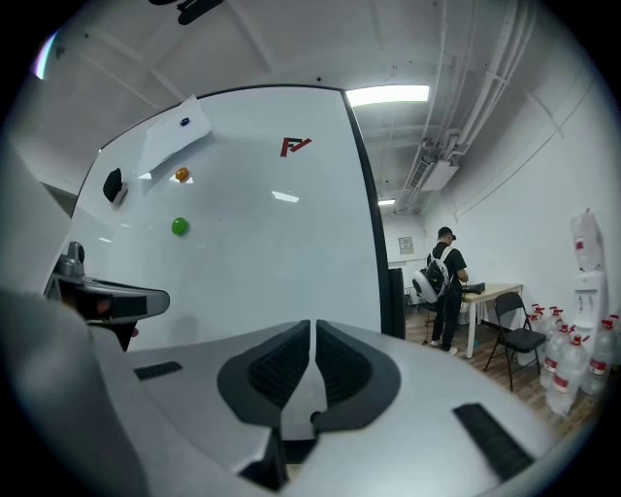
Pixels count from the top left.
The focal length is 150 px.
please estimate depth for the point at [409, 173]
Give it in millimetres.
2711 millimetres

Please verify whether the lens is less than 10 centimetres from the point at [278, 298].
no

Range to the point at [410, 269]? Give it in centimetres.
376.5 centimetres

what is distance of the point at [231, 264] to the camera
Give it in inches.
8.0 inches

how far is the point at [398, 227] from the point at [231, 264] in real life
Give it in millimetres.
4735 millimetres

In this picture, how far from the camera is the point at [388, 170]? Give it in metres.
3.039 metres

